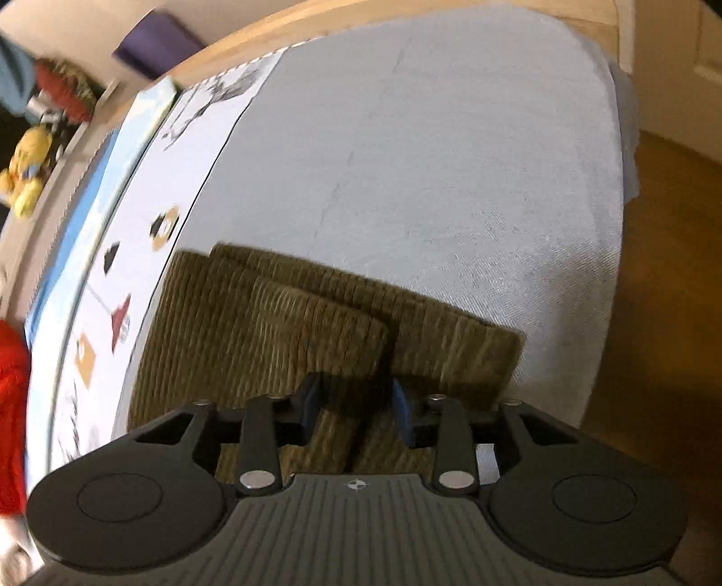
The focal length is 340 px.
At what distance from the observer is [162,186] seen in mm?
426

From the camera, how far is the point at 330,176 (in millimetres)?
255

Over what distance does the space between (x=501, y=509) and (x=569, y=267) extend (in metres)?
0.151

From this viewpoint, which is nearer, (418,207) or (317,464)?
(317,464)

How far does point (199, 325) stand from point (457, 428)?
0.499 ft

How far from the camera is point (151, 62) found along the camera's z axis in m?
0.774

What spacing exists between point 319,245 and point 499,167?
0.445 feet

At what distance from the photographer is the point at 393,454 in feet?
0.457

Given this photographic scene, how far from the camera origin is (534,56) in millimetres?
200

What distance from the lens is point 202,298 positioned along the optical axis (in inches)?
6.97

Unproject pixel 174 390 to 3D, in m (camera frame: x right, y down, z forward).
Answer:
(-0.108, 0.052, 0.174)

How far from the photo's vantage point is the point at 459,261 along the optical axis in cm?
18.6

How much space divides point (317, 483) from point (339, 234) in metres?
0.194

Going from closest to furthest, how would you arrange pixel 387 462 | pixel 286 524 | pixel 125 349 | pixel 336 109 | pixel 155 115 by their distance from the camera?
pixel 286 524, pixel 387 462, pixel 336 109, pixel 125 349, pixel 155 115

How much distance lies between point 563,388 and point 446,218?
0.394ft

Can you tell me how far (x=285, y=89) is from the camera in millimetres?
339

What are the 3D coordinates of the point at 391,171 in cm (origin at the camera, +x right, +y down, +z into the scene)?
(2.4, -9.4, 22.8)

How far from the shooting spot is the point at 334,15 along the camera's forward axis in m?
0.311

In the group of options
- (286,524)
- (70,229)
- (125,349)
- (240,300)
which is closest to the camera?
(286,524)

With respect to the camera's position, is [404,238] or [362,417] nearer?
[362,417]

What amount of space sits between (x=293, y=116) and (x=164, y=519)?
356 mm

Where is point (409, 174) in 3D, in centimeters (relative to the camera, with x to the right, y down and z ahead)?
(3.6, -8.9, 22.0)

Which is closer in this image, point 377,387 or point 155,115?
point 377,387
